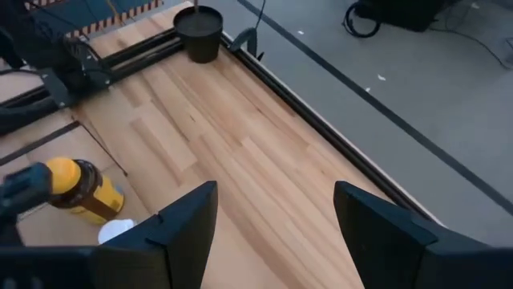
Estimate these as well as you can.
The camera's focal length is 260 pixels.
**Question:** Because of the yellow-lidded jar, which side of the frame is the safe lane, right or left?
**Answer:** Right

**Question:** Suppose a robot drags the yellow-lidded jar a little to the left. Relative to the image, is that away from the centre or toward the centre?
**Answer:** Away from the centre

**Question:** Which edge of the image, right or left, is the white cap near (115, 227) closer to than the gripper is?
**Answer:** Left

